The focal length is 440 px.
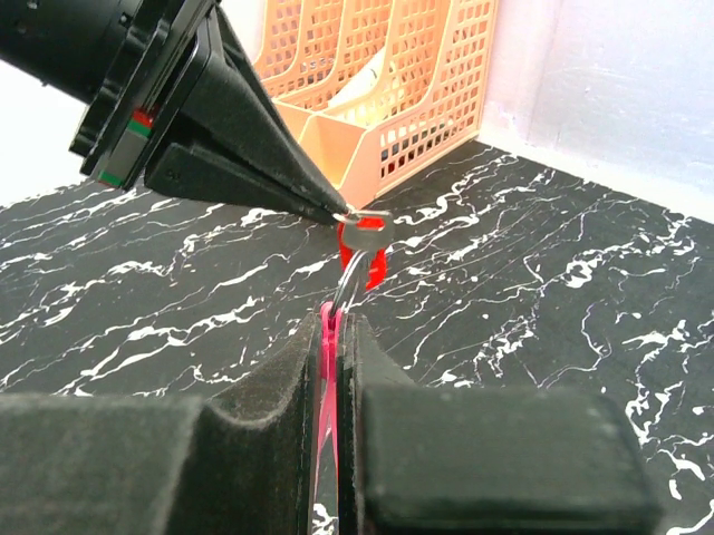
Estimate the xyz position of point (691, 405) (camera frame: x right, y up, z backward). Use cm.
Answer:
(22.9, -9.2, -29.8)

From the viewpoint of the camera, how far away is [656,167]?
1.671 ft

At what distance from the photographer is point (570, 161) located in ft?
1.894

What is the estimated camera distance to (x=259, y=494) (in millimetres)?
53

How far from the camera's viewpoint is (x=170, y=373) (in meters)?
0.338

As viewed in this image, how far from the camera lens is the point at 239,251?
45.7 centimetres

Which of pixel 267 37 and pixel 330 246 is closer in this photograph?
pixel 330 246

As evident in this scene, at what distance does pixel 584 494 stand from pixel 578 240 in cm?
47.2

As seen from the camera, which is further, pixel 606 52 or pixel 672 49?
pixel 606 52

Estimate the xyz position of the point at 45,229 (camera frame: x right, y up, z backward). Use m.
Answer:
(-0.367, 0.050, -0.509)

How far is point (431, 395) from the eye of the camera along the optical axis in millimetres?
34

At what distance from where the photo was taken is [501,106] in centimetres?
63.1

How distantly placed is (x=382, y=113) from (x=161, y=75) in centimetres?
49.7

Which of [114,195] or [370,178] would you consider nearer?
[370,178]

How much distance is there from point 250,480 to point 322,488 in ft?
0.787

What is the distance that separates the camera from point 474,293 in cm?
39.4

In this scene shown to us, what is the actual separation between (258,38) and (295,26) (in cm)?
6.4

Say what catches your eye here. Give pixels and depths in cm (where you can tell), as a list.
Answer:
- pale metal key (365, 234): 20.6 cm
- thin metal ring (353, 280)
